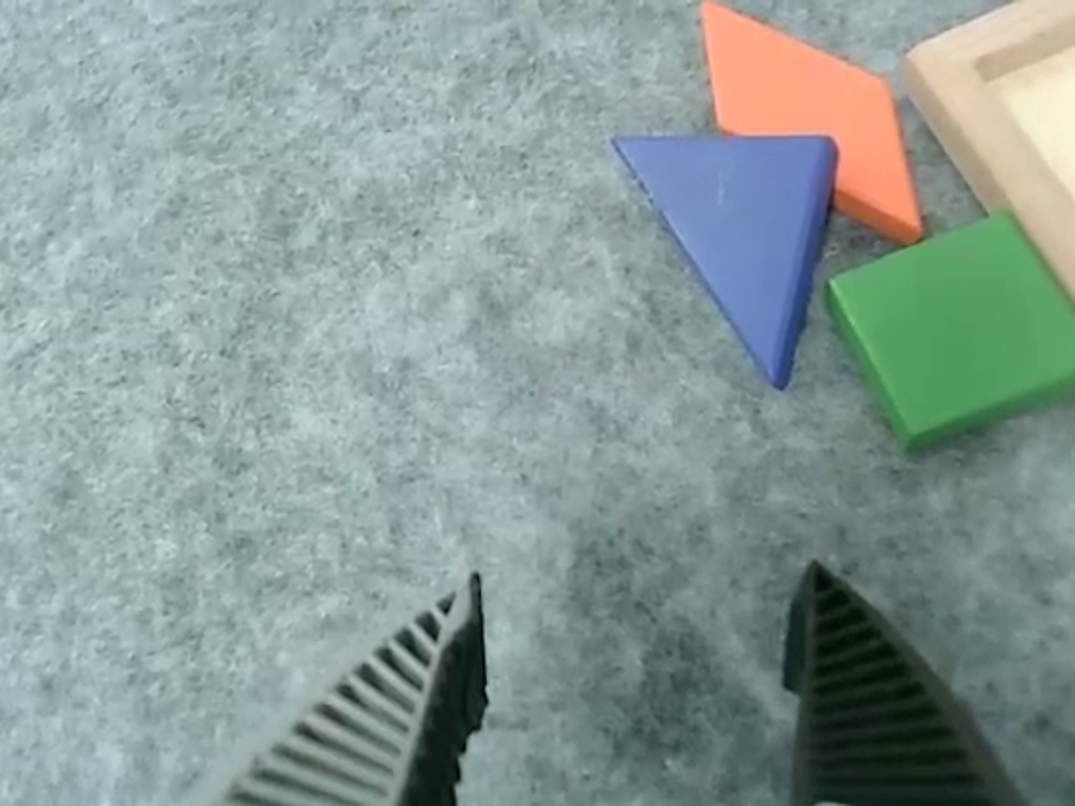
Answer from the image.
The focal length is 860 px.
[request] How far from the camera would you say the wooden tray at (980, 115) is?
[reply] 17.1 cm
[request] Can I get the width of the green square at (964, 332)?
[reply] 3.7 cm
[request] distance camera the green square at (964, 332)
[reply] 15.5 cm
